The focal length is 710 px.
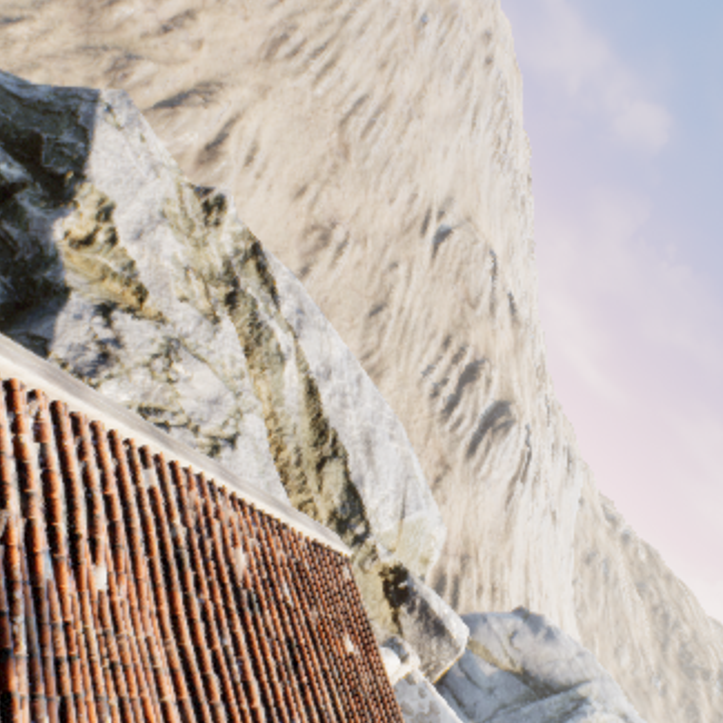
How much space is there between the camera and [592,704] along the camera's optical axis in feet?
58.9

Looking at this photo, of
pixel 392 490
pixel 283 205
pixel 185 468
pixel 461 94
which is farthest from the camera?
pixel 461 94

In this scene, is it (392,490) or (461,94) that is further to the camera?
(461,94)

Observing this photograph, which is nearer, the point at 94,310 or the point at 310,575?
the point at 310,575

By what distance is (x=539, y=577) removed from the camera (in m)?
45.2

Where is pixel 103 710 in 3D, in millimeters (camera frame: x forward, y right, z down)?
(4193, -1433, 2007)

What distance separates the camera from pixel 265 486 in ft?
45.2

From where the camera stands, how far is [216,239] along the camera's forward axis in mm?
17395

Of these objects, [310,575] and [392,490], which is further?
[392,490]

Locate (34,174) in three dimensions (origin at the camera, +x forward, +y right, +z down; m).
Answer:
(15.45, -5.98, -3.41)

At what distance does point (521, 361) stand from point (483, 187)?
64.0 ft

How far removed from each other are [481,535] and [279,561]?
110 ft

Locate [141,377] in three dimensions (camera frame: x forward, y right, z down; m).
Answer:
(13.02, -3.58, 0.36)

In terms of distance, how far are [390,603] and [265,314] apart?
7121 millimetres

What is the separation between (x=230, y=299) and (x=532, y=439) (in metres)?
35.1

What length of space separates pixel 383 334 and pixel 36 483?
36561mm

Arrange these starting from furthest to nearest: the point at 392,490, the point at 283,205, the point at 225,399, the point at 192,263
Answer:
the point at 283,205
the point at 392,490
the point at 192,263
the point at 225,399

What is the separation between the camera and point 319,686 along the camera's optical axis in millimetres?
6868

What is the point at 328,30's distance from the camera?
50.0m

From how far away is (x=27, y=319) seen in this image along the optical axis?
1274 centimetres

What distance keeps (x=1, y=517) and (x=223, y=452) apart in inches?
351

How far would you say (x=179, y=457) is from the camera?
663 centimetres

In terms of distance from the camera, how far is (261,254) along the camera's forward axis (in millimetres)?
17865
